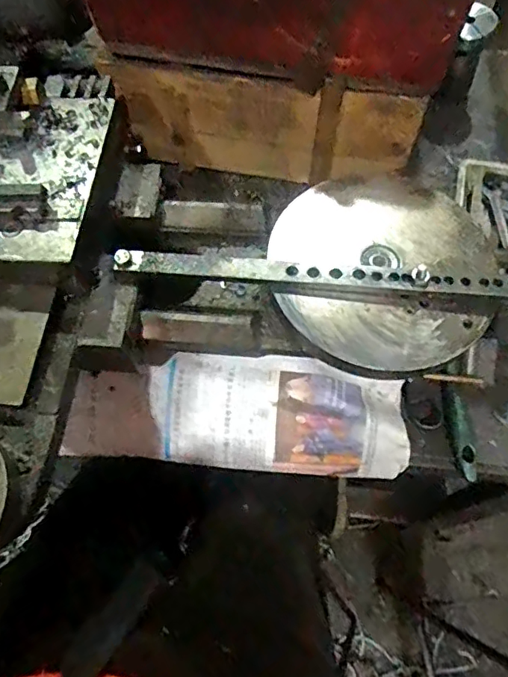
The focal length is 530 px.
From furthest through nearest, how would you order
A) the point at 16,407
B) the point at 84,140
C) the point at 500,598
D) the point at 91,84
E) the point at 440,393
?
the point at 500,598 > the point at 440,393 > the point at 91,84 > the point at 84,140 > the point at 16,407

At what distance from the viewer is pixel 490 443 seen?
540 mm

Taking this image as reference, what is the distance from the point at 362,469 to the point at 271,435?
0.094 metres

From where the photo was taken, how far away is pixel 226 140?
625mm

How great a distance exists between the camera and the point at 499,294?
0.431 meters

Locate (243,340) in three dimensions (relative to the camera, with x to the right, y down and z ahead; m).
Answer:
(-0.010, 0.000, 0.458)

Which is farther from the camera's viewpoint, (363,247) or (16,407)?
(363,247)

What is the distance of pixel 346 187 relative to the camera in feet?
1.587

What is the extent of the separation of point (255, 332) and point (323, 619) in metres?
0.294

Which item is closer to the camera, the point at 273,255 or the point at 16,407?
the point at 16,407

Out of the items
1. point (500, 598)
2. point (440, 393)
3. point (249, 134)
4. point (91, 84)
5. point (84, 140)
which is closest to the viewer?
point (84, 140)

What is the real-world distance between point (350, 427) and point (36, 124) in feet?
1.318

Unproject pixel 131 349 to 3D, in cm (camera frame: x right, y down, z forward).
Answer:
(-10.6, 0.8, 45.9)

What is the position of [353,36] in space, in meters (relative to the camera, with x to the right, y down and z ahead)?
(0.088, -0.265, 0.442)

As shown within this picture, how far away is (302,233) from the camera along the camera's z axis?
46.2cm

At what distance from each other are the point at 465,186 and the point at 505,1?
0.323 metres

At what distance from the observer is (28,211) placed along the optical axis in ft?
1.339

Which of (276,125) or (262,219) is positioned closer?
(262,219)

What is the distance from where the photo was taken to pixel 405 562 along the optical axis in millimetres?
1146

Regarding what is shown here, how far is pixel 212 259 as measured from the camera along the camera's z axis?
45.3cm

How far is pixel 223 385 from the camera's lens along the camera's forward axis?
528mm

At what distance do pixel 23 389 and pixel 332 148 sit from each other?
0.411 metres

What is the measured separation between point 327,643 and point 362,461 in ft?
0.557
